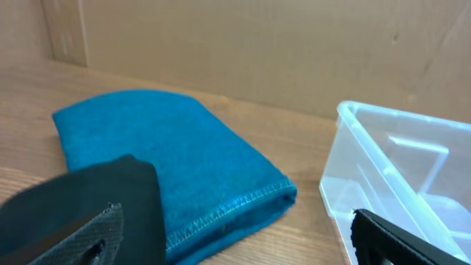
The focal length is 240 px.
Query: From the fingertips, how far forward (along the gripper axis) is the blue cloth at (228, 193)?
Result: 130 millimeters
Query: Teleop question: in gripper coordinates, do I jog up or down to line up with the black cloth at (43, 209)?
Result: down
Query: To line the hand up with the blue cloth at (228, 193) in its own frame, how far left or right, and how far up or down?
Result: left 8 millimeters / down 98 millimeters
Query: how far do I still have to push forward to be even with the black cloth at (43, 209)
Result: 73 millimeters
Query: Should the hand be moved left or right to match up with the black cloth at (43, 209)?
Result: left
